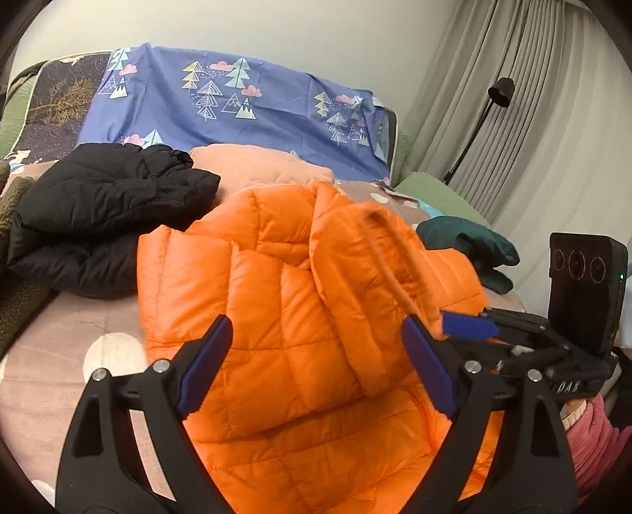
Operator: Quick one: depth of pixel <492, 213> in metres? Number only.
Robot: 0.976
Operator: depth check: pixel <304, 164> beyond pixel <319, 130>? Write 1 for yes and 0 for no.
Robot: 0
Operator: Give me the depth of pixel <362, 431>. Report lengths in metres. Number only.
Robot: 0.154
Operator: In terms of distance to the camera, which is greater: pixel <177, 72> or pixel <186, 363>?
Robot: pixel <177, 72>
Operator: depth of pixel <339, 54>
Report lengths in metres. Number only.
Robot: 0.979
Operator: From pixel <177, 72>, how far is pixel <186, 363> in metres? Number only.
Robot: 1.064
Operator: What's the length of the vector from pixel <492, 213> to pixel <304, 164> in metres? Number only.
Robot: 1.076
